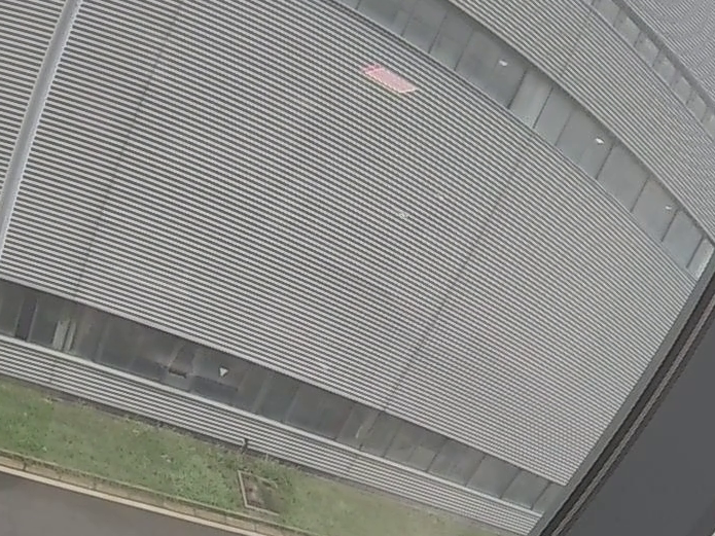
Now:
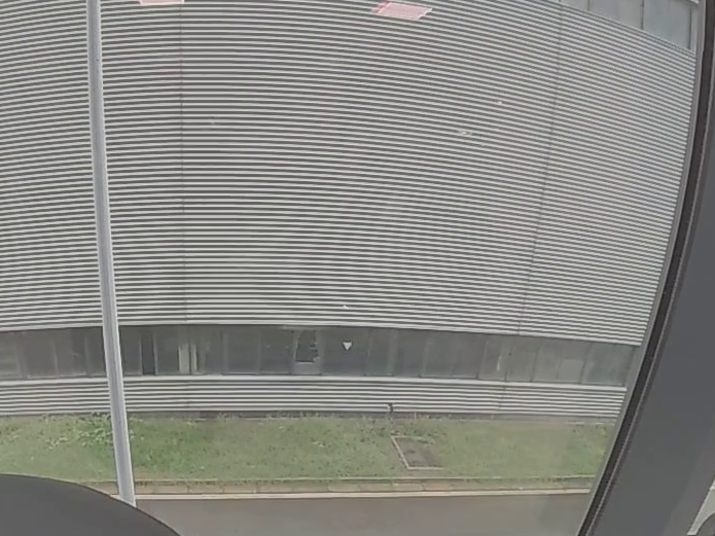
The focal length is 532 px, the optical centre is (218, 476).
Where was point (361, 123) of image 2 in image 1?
[322, 175]
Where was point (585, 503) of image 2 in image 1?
out of view
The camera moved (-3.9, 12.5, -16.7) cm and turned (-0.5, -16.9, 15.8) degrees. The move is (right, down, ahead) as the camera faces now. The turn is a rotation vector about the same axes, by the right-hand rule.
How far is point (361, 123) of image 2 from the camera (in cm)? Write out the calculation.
In image 1: (322, 175)
Lens distortion: too large to triangulate
Depth ≈ 53.8 cm
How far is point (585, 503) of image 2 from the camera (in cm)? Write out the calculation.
In image 1: out of view, so can't triangulate
Depth ≈ 82.3 cm
